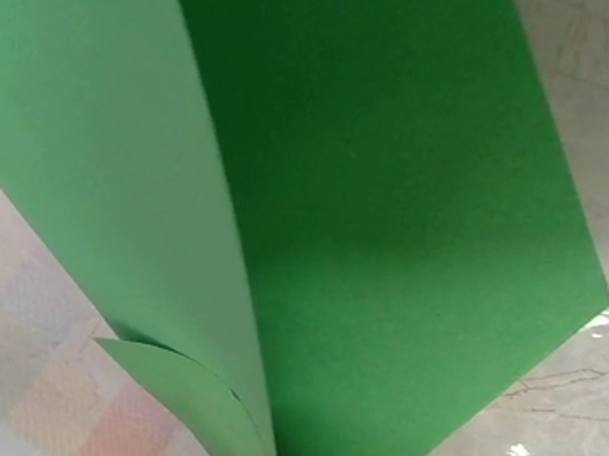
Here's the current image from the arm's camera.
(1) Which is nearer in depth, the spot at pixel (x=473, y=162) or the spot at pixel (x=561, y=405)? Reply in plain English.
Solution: From the camera's viewpoint, the closer of the spot at pixel (x=473, y=162) and the spot at pixel (x=561, y=405) is the spot at pixel (x=473, y=162).
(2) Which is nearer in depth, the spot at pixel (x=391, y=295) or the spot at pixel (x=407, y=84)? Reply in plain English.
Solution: From the camera's viewpoint, the closer of the spot at pixel (x=391, y=295) and the spot at pixel (x=407, y=84) is the spot at pixel (x=407, y=84).
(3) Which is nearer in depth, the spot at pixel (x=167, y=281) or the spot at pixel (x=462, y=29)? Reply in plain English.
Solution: From the camera's viewpoint, the closer of the spot at pixel (x=167, y=281) and the spot at pixel (x=462, y=29) is the spot at pixel (x=462, y=29).
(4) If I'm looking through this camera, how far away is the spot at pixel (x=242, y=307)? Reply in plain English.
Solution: Relative to the camera, the spot at pixel (x=242, y=307) sits at a depth of 11.9 centimetres.
